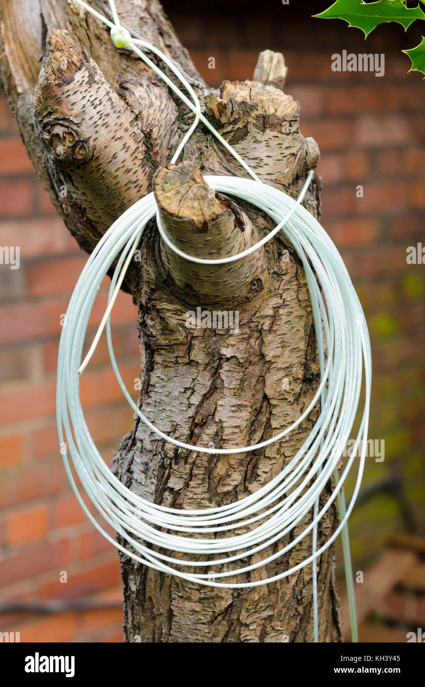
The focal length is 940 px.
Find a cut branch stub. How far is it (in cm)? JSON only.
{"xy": [88, 136], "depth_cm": 65.7}
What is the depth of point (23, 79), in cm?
77.4
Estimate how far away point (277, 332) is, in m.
0.696
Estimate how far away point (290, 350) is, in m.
0.702
